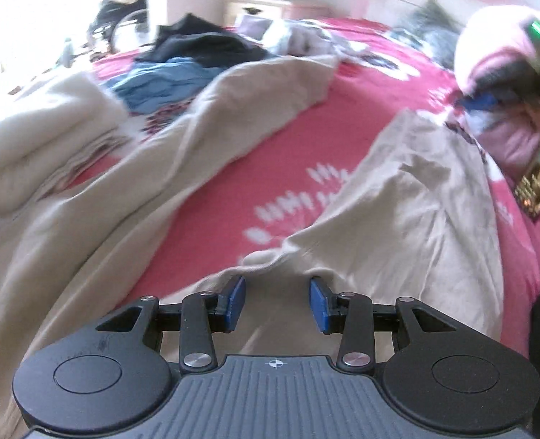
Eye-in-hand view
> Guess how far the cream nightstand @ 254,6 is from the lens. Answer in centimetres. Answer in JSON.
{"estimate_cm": 113.7}
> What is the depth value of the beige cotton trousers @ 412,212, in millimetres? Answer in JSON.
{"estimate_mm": 228}
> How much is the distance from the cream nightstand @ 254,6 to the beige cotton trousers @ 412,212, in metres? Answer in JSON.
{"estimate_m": 1.491}
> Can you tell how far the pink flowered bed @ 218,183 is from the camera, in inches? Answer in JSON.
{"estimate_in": 9.7}
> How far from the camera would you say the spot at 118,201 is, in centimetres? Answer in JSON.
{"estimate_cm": 17.7}
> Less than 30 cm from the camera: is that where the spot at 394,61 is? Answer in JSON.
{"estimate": false}
